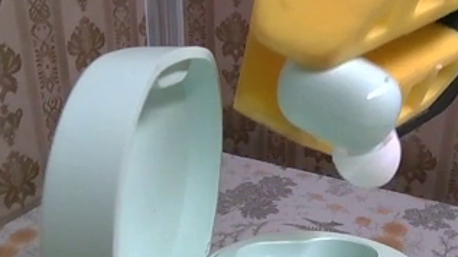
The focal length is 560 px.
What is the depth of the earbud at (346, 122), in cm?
9.2
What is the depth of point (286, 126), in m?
0.100
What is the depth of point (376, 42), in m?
0.093
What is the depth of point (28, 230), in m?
0.621
